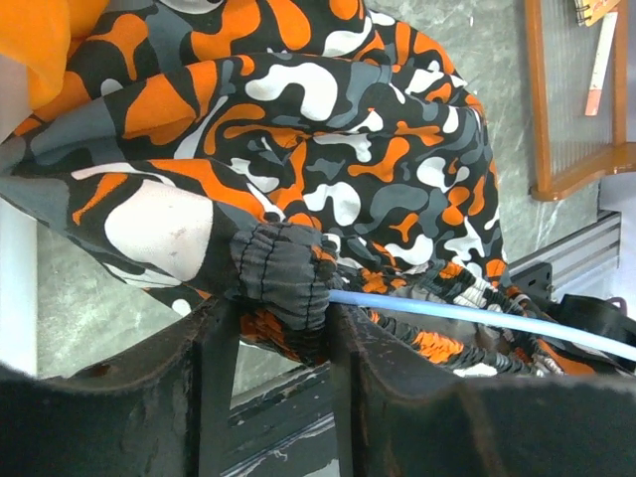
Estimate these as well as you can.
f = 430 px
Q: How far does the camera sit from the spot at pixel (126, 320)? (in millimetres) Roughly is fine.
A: 304
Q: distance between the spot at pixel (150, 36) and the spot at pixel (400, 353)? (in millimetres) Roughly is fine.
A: 190
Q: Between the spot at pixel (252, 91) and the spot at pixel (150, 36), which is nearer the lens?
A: spot at pixel (150, 36)
